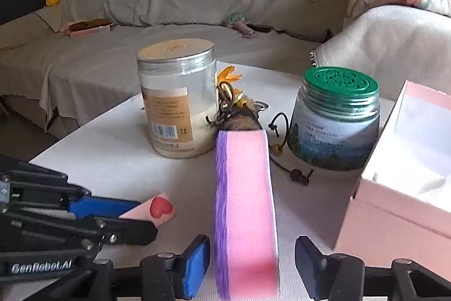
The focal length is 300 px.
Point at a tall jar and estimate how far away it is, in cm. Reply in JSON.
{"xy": [178, 102], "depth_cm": 24.5}
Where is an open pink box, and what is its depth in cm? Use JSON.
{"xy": [421, 221], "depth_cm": 14.5}
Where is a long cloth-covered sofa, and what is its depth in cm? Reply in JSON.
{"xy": [176, 4], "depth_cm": 114.6}
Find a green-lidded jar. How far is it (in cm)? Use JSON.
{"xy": [338, 120], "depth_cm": 22.0}
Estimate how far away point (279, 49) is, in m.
0.777
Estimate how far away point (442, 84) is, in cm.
30.9
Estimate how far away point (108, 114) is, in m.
0.362
